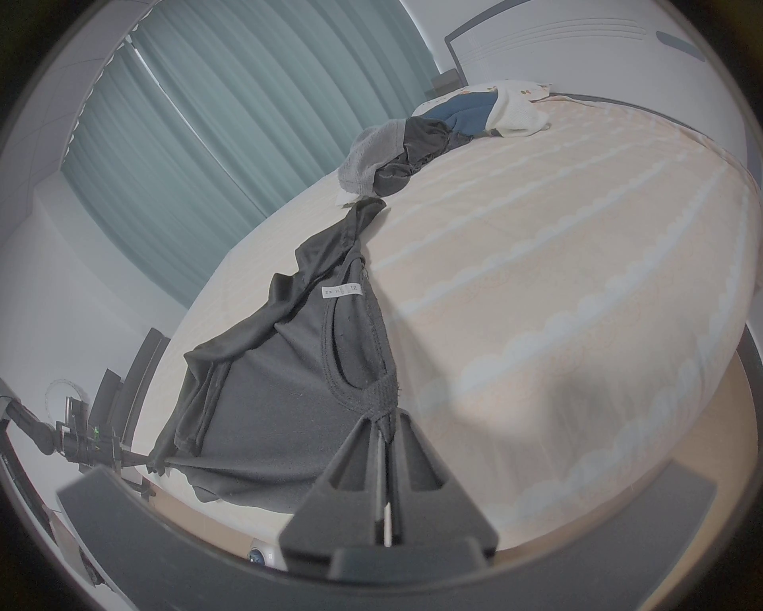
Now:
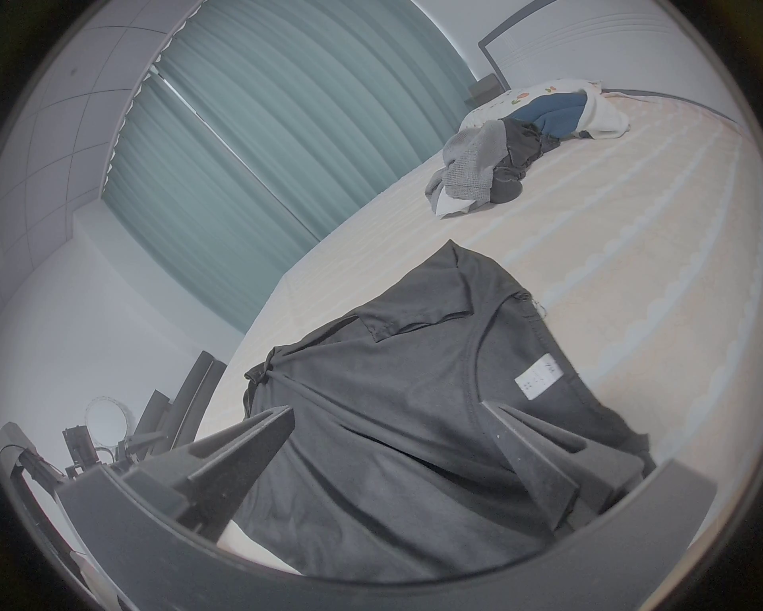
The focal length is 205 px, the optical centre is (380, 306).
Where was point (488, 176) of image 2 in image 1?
[370, 173]
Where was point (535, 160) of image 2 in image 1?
[437, 156]
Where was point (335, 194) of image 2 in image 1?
[287, 174]
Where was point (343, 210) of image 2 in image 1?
[293, 190]
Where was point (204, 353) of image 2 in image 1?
[153, 331]
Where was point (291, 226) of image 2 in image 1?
[241, 203]
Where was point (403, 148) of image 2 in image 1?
[357, 134]
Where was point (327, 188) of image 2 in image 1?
[279, 168]
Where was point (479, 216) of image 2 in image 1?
hidden
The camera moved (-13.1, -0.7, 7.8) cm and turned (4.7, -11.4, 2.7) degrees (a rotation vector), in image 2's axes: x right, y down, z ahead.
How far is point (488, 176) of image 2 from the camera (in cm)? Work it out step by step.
Match in image 1: (370, 173)
Lens distortion: too large to triangulate
Depth ≈ 26.5 cm
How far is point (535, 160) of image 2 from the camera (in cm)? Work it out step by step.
Match in image 1: (437, 156)
Lens distortion: too large to triangulate
Depth ≈ 30.5 cm
